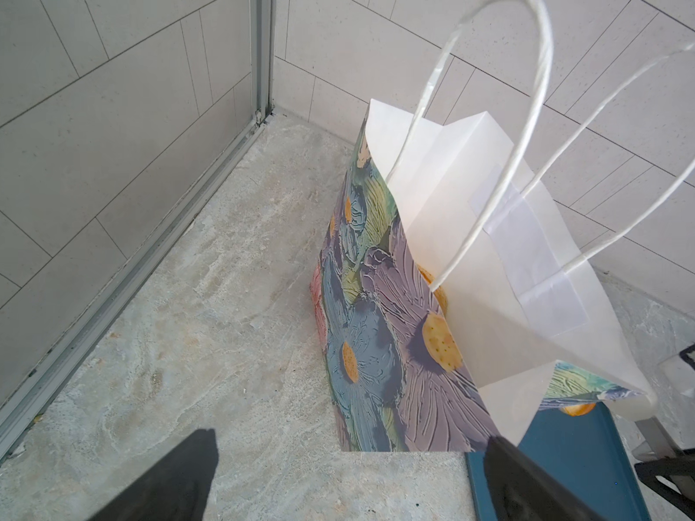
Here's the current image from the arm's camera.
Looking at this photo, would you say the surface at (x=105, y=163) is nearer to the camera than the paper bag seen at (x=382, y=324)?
no
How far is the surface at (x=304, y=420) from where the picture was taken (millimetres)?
338 millimetres
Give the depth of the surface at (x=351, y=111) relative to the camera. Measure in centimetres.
58.8 centimetres
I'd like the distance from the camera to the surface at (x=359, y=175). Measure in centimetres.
20.3 centimetres
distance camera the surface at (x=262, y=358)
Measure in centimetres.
35.8 centimetres
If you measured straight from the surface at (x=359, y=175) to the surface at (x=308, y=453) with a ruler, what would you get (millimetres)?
290 millimetres
